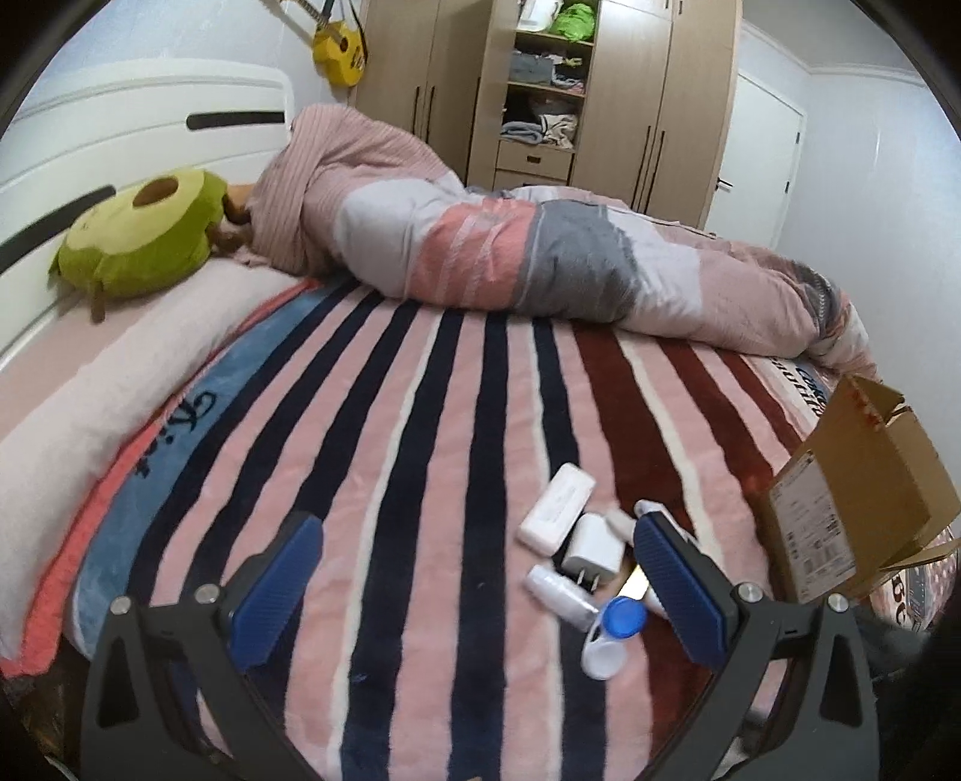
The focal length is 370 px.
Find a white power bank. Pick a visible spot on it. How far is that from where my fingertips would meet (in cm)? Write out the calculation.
Where the fingertips would meet: at (478, 502), depth ~ 13.1 cm
White power bank: at (554, 507), depth ~ 28.4 cm
Ahead = object depth - fingertip depth = 28.4 - 13.1 = 15.3 cm
Right of the fingertips ~ 6.1 cm
Down from the fingertips ~ 4.6 cm
Distance = sqrt(ahead**2 + right**2 + down**2) = sqrt(15.3**2 + 6.1**2 + 4.6**2) = 17.1 cm
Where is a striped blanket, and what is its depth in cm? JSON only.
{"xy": [419, 480], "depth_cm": 30.9}
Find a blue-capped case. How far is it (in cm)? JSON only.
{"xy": [611, 637], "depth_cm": 19.7}
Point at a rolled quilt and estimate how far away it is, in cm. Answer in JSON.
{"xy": [541, 252], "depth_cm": 51.6}
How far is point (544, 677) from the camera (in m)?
0.191
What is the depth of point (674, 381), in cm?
47.8
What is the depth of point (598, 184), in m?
1.705
